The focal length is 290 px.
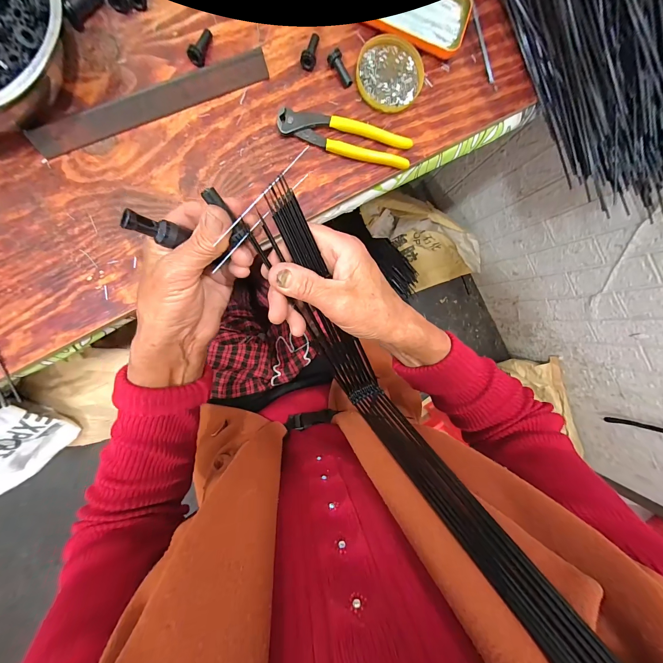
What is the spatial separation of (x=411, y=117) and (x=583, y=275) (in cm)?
70.5

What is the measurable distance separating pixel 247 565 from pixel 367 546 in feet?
0.23

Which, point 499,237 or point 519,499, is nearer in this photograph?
point 519,499

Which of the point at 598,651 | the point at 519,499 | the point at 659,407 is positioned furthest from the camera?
the point at 659,407

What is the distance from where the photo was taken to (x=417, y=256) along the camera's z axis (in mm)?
1176

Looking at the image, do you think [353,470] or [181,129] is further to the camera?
[181,129]

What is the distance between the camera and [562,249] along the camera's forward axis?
0.79 metres

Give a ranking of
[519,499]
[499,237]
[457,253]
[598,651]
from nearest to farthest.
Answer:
[598,651] < [519,499] < [499,237] < [457,253]

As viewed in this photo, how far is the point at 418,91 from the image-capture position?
0.37 m

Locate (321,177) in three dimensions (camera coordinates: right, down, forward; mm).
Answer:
(-12, -194, 364)

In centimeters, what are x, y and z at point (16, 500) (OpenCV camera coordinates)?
(-132.2, 71.1, 121.6)

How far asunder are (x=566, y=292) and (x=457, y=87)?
2.372 feet

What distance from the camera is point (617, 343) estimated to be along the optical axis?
30.72 inches

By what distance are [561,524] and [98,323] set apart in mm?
454

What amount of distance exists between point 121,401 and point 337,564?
202 mm

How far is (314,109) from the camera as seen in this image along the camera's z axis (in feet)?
1.17

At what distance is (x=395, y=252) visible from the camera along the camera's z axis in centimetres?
110.9

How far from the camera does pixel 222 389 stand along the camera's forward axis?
0.48m

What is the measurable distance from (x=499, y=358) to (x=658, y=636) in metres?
1.26

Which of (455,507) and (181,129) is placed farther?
(181,129)

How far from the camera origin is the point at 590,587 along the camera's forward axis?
13.6cm

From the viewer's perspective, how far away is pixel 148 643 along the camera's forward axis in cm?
12.5

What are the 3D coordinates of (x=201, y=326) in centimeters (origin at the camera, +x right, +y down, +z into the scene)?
(-10.7, -0.4, 23.9)
